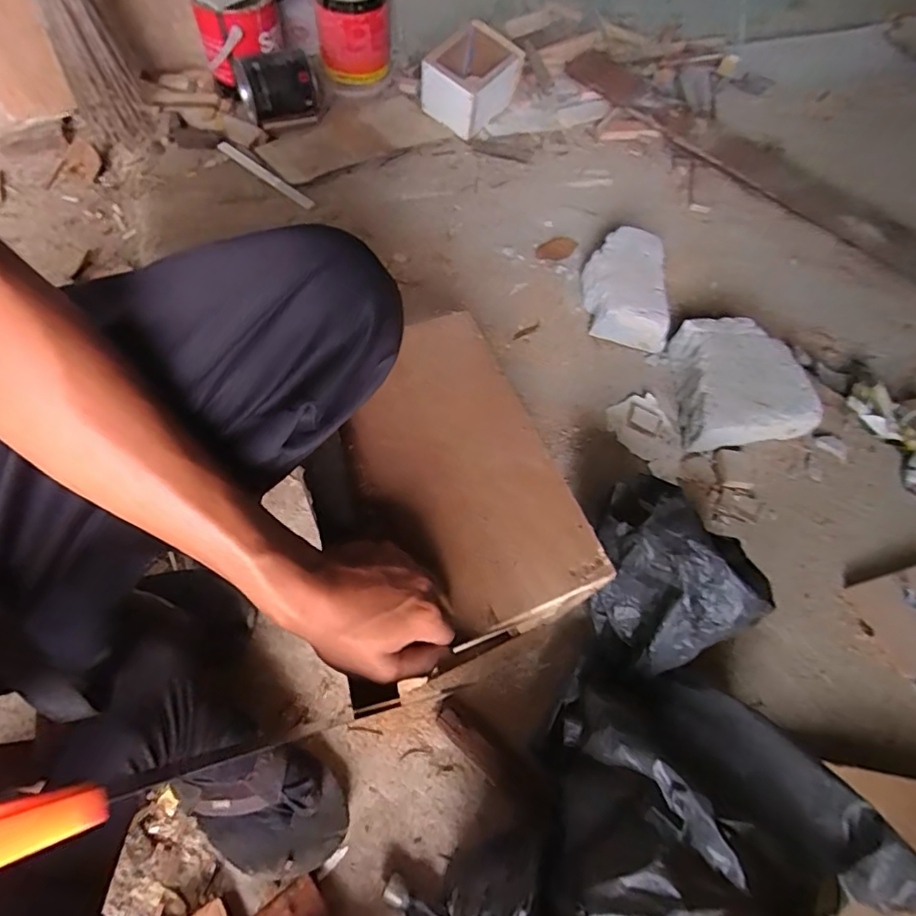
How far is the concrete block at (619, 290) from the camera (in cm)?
88.6
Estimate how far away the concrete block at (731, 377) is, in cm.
80.8
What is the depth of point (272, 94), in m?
0.994
